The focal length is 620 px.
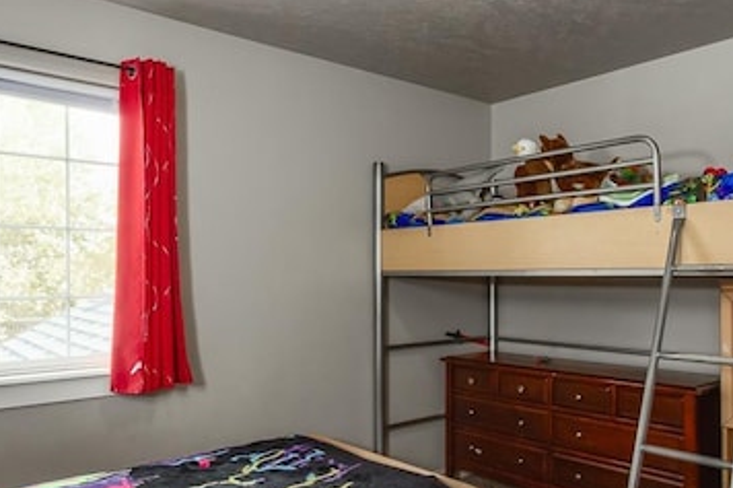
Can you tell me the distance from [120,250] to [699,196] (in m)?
2.21

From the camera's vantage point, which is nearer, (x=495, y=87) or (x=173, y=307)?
(x=173, y=307)

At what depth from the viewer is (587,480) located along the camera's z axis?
3.12 meters

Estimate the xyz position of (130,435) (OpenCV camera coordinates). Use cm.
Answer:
(-101, 82, 260)

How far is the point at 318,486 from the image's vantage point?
2.06m

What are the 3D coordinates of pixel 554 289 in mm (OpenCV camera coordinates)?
(1136, 279, 3795)

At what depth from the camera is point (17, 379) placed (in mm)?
2305

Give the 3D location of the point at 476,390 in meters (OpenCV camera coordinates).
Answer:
(0.64, 0.85, 3.61)

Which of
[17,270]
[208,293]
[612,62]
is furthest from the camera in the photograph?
[612,62]

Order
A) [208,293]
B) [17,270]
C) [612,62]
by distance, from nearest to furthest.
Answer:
[17,270] < [208,293] < [612,62]

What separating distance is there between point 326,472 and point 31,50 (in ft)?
6.37

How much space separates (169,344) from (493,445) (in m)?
1.95

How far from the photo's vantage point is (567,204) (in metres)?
2.69

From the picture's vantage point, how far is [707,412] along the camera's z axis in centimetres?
290

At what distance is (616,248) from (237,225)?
1.67 m

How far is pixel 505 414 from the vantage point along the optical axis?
3466mm

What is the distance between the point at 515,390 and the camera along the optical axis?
3421 mm

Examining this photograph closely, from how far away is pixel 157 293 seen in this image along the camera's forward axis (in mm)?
2567

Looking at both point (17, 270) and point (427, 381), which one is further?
point (427, 381)

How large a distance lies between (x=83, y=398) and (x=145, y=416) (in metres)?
0.28

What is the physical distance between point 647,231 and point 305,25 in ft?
5.62

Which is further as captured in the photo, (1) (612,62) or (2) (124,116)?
(1) (612,62)

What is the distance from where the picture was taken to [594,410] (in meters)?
3.11
